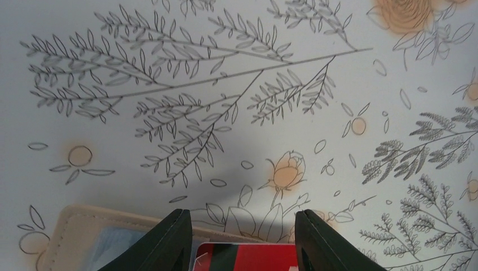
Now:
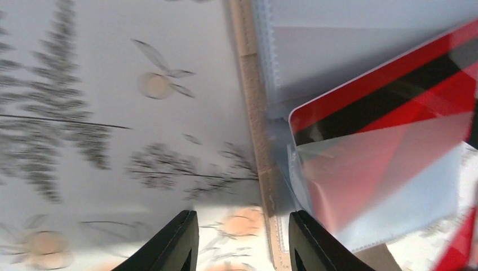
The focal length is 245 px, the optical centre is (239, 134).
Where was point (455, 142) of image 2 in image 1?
out of view
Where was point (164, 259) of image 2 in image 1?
on the gripper
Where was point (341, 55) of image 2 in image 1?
out of view
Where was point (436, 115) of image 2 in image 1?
out of view
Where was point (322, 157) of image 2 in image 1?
out of view
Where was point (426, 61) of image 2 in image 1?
out of view
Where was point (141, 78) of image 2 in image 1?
out of view
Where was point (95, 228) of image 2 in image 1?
out of view
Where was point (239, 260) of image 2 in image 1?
out of view
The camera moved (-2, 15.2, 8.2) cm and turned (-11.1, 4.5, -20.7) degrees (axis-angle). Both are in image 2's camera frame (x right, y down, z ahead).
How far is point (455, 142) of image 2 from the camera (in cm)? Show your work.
In image 1: out of view, so can't triangulate
Depth ≈ 11.7 cm
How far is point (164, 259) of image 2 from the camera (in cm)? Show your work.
In image 1: it moves with the camera, so can't triangulate
Depth ≈ 6.0 cm
